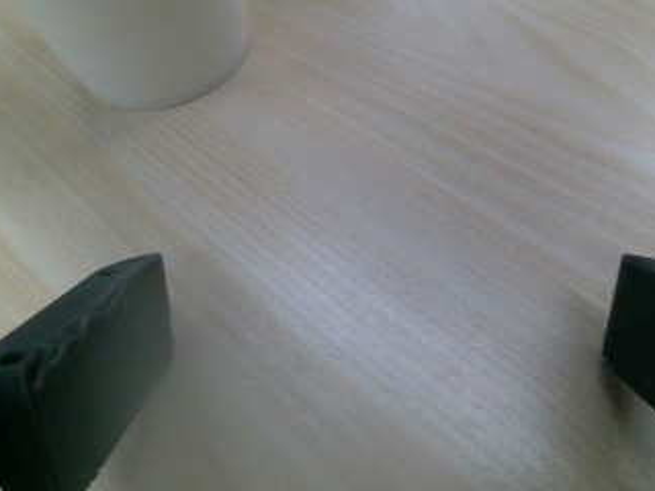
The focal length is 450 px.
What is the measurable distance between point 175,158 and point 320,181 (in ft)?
0.135

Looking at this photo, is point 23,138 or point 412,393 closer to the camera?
point 412,393

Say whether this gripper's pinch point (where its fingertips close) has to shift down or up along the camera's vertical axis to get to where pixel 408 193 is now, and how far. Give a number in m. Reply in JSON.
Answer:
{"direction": "up", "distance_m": 0.021}

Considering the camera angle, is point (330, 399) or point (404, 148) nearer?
point (330, 399)

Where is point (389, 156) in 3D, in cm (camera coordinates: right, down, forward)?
(1.8, -2.6, 12.7)

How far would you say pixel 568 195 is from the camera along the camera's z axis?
0.395ft

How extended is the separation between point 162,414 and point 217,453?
1.4 centimetres

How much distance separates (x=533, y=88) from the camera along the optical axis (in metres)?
0.139

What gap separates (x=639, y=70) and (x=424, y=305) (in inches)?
4.53

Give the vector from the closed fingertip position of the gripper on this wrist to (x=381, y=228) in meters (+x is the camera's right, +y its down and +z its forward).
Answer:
(0.000, -0.011, 0.004)

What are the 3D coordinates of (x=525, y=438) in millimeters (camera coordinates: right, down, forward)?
(41, 41, 91)

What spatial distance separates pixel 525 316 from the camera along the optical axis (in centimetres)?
10.4

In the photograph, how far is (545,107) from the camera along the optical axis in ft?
0.444

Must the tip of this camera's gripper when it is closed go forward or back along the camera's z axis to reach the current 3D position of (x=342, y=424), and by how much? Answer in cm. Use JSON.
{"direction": "back", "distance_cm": 2.0}

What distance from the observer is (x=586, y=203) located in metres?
0.119

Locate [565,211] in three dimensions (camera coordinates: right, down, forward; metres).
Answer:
(0.065, -0.009, 0.118)

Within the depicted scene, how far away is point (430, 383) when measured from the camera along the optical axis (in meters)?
0.096

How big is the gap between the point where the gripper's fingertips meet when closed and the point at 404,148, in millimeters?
40

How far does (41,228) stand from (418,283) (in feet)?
0.311

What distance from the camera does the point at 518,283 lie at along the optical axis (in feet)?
0.355

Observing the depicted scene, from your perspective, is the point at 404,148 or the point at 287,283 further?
the point at 404,148

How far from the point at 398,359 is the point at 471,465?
2.6cm

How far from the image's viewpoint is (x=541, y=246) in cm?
11.3

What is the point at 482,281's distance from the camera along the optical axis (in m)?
0.108

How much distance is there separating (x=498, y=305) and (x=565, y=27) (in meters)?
0.112
